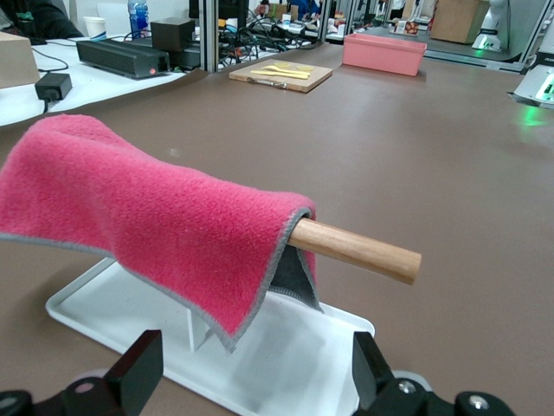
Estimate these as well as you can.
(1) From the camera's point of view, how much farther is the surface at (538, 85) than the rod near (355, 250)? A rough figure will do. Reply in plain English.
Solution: The gap is 90 cm.
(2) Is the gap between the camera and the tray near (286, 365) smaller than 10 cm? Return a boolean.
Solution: False
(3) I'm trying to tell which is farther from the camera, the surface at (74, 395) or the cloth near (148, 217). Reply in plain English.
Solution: It would be the cloth near (148, 217).
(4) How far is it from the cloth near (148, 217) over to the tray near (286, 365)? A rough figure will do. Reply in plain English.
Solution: Best guess: 14 cm.
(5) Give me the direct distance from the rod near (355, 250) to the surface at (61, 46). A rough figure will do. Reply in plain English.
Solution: 145 cm or so.
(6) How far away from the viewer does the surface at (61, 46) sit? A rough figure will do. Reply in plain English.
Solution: Somewhere near 119 cm.
